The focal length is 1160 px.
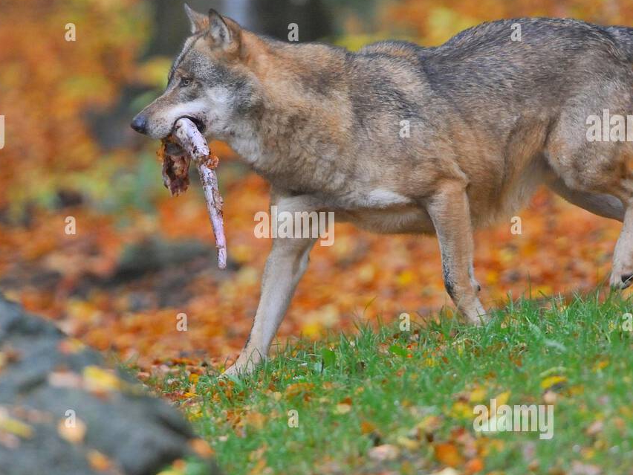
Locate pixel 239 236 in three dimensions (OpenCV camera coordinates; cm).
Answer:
(-99, -2, 1484)

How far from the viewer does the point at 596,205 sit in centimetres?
942

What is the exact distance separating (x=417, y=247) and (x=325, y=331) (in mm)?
4892

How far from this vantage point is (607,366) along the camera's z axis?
6.57m

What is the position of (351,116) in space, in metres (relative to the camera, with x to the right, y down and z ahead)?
(0.25, -0.87, 8.36)

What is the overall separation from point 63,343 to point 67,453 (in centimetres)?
105

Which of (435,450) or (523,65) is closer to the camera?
(435,450)

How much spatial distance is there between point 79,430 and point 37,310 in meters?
8.80

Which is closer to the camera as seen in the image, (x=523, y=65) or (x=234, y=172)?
(x=523, y=65)

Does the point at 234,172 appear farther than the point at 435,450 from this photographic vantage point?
Yes

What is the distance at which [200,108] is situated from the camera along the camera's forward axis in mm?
8029

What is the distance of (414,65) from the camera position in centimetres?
886

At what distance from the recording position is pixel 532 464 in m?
5.89

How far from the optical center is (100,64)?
2148 centimetres

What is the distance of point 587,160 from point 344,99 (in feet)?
6.38

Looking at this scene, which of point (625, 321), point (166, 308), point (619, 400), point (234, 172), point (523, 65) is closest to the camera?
point (619, 400)

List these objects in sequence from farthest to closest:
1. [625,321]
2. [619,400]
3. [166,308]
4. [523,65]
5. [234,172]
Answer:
1. [234,172]
2. [166,308]
3. [523,65]
4. [625,321]
5. [619,400]

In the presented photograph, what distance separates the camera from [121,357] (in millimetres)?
9484

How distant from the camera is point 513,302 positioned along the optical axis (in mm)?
8623

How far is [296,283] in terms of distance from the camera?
28.8ft

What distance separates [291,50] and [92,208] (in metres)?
8.41

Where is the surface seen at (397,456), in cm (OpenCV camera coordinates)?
(44, 117, 622)

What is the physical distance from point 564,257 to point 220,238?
18.0 feet
